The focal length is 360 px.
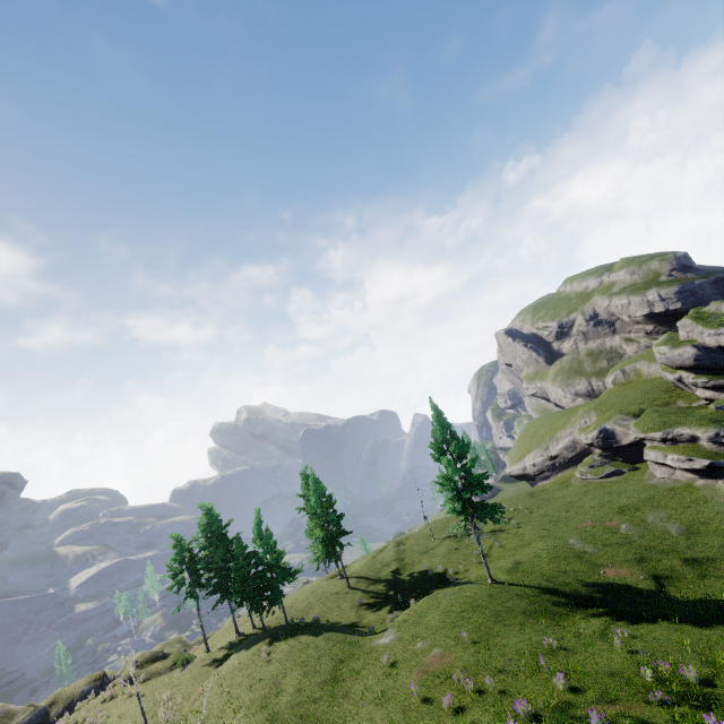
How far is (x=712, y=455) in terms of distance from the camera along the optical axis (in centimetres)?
3431

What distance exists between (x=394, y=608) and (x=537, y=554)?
13.8 metres

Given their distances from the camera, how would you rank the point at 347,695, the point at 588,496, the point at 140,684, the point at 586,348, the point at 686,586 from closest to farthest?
1. the point at 347,695
2. the point at 686,586
3. the point at 140,684
4. the point at 588,496
5. the point at 586,348

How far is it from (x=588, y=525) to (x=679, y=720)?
23.8 meters

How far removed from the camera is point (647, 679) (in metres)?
16.2

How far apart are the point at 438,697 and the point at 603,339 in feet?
218

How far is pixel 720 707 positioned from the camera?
45.1 ft

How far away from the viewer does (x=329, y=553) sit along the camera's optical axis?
39.4m

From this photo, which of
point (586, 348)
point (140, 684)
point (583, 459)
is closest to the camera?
point (140, 684)

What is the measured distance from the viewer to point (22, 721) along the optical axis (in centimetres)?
3638

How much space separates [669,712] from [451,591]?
16.5 metres

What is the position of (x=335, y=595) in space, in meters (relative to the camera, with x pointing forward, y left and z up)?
(39.31, 2.89, -25.37)

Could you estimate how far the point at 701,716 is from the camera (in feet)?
44.2

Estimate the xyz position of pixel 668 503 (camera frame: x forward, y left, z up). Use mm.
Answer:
(33906, -28661, -13298)

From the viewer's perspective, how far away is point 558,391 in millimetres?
67625

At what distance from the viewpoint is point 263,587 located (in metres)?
34.7

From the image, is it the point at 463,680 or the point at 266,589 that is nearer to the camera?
the point at 463,680

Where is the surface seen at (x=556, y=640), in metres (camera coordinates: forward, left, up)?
(20.47, -10.97, -15.77)

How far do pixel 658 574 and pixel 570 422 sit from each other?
1195 inches

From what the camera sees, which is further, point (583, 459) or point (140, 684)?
point (583, 459)

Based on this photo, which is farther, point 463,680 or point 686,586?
point 686,586

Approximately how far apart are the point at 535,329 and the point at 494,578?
6049cm

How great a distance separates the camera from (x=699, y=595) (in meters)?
23.7
